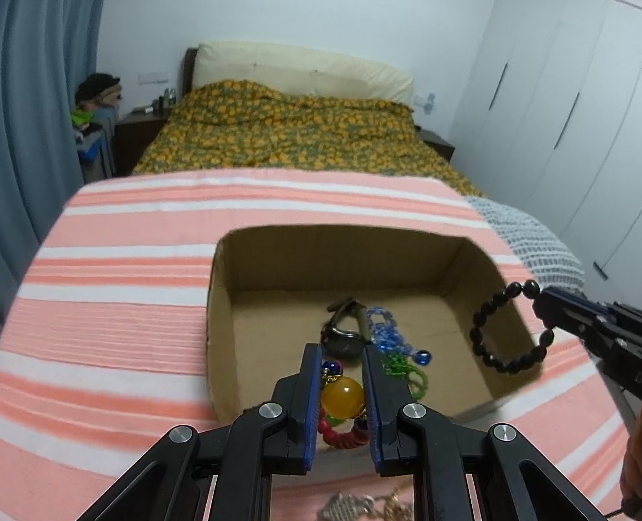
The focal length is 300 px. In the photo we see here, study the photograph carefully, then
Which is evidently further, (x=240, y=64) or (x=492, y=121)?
(x=492, y=121)

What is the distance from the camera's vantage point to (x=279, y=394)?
8.4 centimetres

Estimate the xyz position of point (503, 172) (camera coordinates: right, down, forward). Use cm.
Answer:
(121.1, -61.9, 166.3)

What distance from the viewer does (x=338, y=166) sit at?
1332 millimetres

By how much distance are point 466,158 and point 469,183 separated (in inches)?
31.14

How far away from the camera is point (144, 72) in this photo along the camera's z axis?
1.41 metres

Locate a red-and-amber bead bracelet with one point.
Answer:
(342, 405)

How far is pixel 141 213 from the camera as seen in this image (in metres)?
0.37

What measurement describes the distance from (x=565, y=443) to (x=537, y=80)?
2006 mm

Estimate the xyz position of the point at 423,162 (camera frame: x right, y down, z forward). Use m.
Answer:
(0.564, -0.556, 1.526)

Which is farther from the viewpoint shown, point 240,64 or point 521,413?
point 240,64

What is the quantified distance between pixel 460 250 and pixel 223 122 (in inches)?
62.22

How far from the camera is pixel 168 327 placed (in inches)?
9.81

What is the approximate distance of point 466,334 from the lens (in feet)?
0.96

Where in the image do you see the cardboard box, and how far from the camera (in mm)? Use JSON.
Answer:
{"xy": [342, 249], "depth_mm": 282}

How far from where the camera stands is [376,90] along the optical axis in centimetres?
176.2

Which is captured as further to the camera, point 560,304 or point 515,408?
point 515,408

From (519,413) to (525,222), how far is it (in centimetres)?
80.1

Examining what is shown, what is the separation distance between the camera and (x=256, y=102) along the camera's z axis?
1.53m
